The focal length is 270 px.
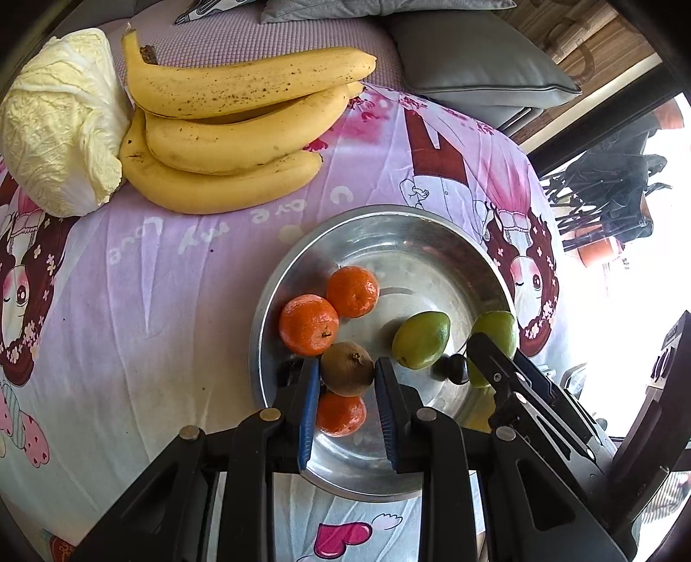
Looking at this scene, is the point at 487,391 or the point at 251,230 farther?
the point at 487,391

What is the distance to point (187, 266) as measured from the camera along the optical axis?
0.170 m

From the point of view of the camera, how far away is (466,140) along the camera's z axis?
0.936 feet

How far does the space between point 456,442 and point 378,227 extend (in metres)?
0.165

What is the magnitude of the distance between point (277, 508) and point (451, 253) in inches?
10.26

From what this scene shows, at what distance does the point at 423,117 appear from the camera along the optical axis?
271mm

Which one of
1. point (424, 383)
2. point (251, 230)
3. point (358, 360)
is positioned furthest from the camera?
point (424, 383)

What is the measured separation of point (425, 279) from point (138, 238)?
24.5 cm

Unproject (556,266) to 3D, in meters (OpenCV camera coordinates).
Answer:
(0.309, -0.045, 0.292)

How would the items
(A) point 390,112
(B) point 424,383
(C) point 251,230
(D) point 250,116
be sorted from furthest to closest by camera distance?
(A) point 390,112 > (B) point 424,383 > (C) point 251,230 > (D) point 250,116

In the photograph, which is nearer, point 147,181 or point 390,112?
point 147,181

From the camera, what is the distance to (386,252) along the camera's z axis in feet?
0.710

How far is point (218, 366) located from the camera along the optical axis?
166 mm

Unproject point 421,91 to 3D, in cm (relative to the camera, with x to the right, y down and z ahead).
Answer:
(10.9, -29.3, 28.1)

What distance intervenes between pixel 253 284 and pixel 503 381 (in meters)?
0.173

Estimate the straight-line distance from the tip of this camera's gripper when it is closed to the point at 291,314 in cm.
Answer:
5.0

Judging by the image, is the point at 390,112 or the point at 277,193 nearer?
the point at 277,193

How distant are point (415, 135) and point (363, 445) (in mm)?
321

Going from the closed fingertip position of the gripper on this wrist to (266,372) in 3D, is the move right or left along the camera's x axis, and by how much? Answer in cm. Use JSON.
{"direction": "left", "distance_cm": 4.8}

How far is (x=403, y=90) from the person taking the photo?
0.291 m

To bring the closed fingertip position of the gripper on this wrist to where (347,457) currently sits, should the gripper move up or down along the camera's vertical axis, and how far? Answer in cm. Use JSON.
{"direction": "down", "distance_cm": 8.9}

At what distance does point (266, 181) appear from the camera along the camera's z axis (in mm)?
181

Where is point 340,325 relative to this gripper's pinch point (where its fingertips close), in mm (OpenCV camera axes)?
(-3, -14, 68)

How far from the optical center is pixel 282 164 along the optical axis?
18.2 centimetres

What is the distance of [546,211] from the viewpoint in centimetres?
31.3

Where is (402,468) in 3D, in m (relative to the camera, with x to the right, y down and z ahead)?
(0.017, 0.051, 0.066)

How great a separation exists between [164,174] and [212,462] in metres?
0.182
